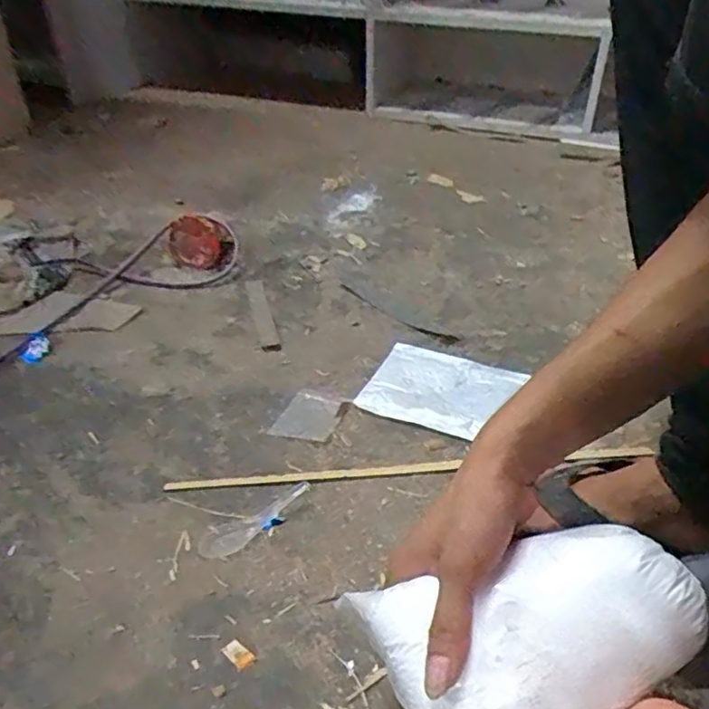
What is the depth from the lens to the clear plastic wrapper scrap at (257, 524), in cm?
54.5
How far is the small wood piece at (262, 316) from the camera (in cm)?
82.1
